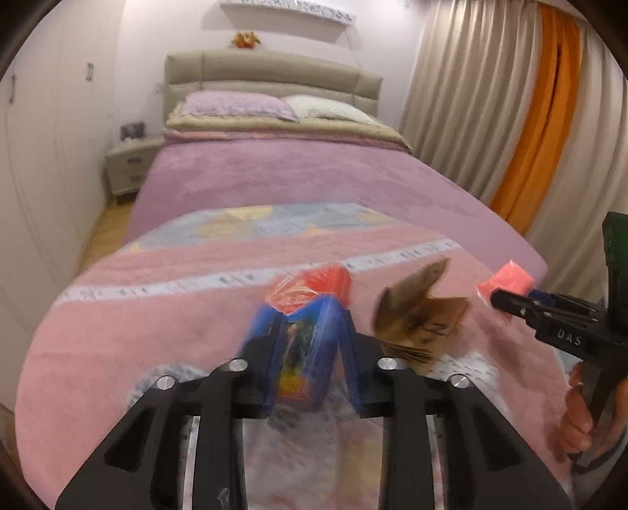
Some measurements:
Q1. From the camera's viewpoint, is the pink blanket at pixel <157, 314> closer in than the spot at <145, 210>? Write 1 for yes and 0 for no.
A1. 1

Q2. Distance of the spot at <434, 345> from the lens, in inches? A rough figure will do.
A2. 6 inches

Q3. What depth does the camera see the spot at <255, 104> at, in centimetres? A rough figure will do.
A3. 118 centimetres

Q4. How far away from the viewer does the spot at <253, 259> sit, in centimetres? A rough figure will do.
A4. 21 centimetres

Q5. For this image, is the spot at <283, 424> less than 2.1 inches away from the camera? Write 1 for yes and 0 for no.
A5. 0

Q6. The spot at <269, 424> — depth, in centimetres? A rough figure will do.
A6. 12 centimetres

